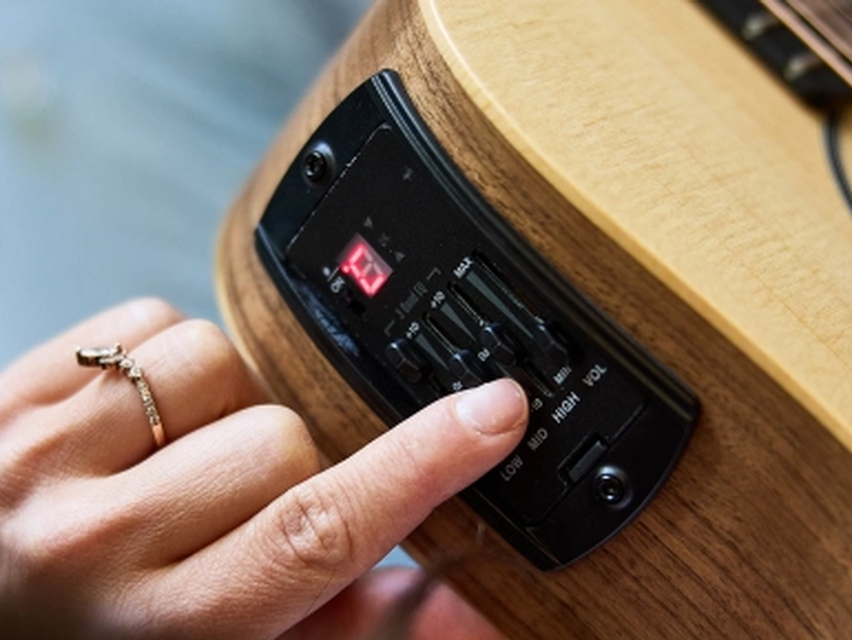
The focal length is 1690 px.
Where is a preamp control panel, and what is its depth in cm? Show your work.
Location: (470, 324)
Opposite edges: (302, 151), (638, 510)
Apparent span = √((638 − 302)² + (510 − 151)²) = 492 px
Actual span ≈ 8.5 cm
Distance from the camera = focal length × actual span / apparent span = 1690 × 8.5 / 492 = 29.2 cm
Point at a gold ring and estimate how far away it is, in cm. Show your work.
Location: (133, 375)
Opposite edges: (96, 348), (162, 446)
Apparent span = √((162 − 96)² + (446 − 348)²) = 118 px
Actual span ≈ 2.2 cm
Distance from the camera = focal length × actual span / apparent span = 1690 × 2.2 / 118 = 31.5 cm
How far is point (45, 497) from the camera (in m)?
0.313
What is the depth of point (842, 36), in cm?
33.5
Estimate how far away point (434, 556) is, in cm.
31.6
